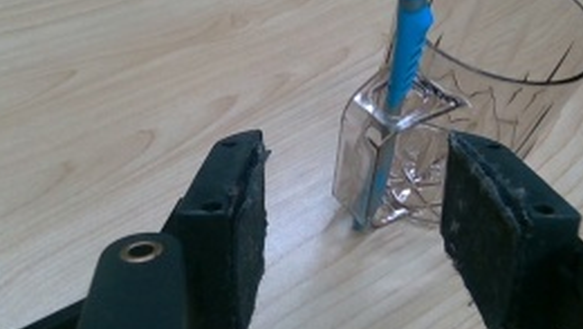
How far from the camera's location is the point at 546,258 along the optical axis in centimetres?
7.2

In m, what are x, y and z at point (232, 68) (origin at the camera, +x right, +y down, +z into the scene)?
(-0.035, -0.058, 0.290)

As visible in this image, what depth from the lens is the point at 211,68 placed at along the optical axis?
0.288m

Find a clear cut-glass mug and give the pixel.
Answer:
(494,77)

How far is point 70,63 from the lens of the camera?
0.280 meters

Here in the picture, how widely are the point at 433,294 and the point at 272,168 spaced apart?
9.7cm

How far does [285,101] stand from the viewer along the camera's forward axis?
27.7 centimetres

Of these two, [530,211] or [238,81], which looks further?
[238,81]

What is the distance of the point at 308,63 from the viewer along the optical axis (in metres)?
0.298

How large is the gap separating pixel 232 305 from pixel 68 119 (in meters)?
0.212

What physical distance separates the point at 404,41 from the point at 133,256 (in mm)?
111

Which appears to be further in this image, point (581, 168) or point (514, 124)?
point (581, 168)

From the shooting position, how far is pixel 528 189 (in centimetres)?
7.8

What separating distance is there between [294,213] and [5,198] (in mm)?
133

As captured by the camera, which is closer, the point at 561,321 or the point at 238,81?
the point at 561,321

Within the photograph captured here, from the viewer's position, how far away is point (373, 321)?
0.207 m

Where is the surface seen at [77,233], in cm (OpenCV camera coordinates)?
(-9.5, 3.0, 21.9)

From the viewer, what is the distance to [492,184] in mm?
83
